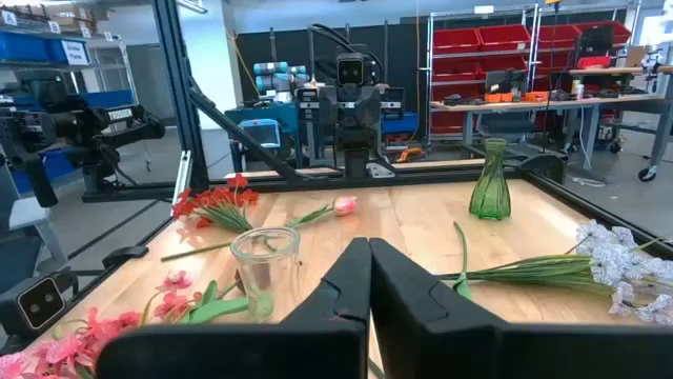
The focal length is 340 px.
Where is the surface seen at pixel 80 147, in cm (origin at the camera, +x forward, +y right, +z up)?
(72.5, -55.6, 9.5)

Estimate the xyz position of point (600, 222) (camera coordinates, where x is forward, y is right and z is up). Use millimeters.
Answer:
(514, 403, -47)

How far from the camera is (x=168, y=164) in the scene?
13.962 ft

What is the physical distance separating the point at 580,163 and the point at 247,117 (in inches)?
135.00

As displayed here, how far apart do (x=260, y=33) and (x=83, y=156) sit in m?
3.897

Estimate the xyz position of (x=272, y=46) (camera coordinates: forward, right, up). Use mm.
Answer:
(4088, -783, 1750)

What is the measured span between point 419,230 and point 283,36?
4096 mm

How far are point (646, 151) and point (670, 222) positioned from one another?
188.3 cm

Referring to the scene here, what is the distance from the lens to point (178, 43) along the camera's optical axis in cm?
67.4

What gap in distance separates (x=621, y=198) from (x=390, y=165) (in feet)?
9.365

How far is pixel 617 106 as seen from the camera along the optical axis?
9.841ft

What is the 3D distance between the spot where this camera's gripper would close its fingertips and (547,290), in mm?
362

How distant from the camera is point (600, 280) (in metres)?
0.339

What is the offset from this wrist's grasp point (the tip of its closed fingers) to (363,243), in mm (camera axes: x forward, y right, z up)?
(-9, -3, 3)

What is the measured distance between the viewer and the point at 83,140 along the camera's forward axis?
72.0 centimetres

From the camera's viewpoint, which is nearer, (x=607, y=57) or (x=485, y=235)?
(x=485, y=235)

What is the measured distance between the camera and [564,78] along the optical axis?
150.53 inches

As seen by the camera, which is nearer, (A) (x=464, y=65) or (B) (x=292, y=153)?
(B) (x=292, y=153)

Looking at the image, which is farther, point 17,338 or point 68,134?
point 68,134

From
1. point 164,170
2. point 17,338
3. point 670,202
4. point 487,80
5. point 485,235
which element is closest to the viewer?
point 17,338

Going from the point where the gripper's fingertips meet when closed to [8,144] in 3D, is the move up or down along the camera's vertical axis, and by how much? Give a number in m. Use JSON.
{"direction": "up", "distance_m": 0.102}

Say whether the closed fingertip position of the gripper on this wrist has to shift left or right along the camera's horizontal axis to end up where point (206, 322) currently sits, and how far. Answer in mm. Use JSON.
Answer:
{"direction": "left", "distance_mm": 148}

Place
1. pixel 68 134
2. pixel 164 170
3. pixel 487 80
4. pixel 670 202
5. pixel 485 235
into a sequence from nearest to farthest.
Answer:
pixel 485 235
pixel 68 134
pixel 670 202
pixel 487 80
pixel 164 170

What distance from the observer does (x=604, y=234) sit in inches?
16.68

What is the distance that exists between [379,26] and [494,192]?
4157mm

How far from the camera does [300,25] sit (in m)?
4.319

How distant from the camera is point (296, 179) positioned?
77.0cm
